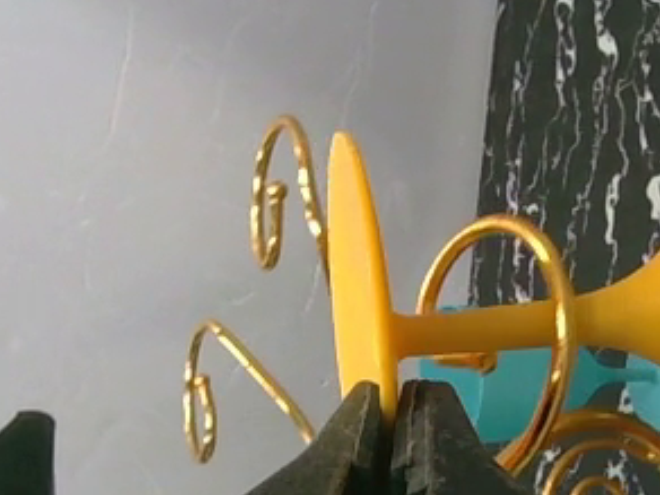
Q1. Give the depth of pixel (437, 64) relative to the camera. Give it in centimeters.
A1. 84.9 centimeters

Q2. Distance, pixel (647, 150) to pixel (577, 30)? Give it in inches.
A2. 5.7 inches

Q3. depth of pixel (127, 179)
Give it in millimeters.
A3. 765 millimeters

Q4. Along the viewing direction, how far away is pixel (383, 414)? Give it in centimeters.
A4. 14.0 centimeters

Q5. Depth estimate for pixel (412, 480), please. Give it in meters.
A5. 0.100 meters

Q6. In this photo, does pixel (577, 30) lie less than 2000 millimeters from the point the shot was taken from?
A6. yes

